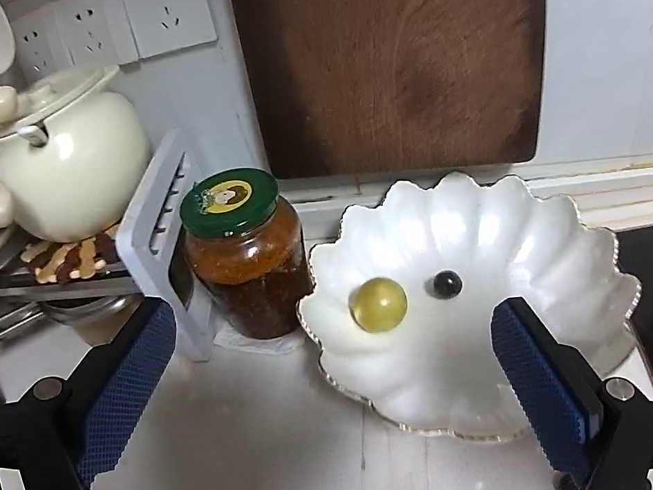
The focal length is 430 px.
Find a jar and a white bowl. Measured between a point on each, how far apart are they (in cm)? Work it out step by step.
Jar: at (243, 237), depth ≈ 31.7 cm
White bowl: at (432, 374), depth ≈ 32.4 cm
Difference across the image ≈ 19.2 cm
Depth difference = 32.4 - 31.7 = 0.7 cm
Total distance = √(difference across the image² + depth difference²) = √(19.2² + 0.7²) = 19.2 cm
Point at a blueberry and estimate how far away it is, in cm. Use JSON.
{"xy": [447, 283], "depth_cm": 37.2}
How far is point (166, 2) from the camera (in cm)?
35.0
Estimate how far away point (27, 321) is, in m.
0.355
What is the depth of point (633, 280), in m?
0.280
